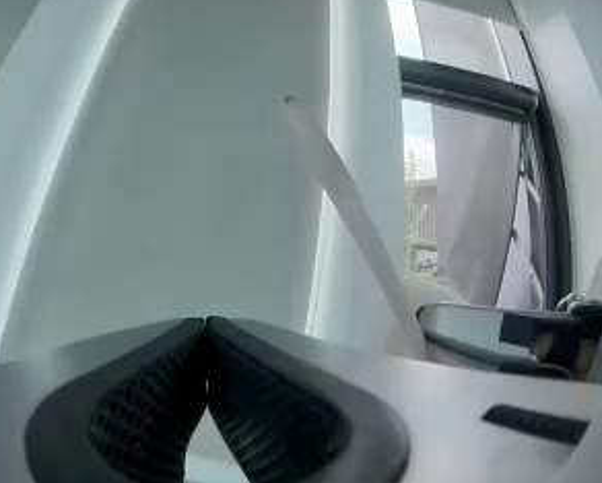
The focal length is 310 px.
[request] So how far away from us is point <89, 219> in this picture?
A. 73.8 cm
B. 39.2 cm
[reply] A
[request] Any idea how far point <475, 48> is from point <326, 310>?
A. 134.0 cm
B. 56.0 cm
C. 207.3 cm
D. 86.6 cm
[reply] A
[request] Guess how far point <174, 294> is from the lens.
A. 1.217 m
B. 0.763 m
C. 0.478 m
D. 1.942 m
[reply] B
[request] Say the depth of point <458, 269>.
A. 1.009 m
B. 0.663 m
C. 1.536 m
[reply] C
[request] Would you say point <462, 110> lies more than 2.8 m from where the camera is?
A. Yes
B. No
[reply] B
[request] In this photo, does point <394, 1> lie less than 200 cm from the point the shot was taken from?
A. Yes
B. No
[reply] A
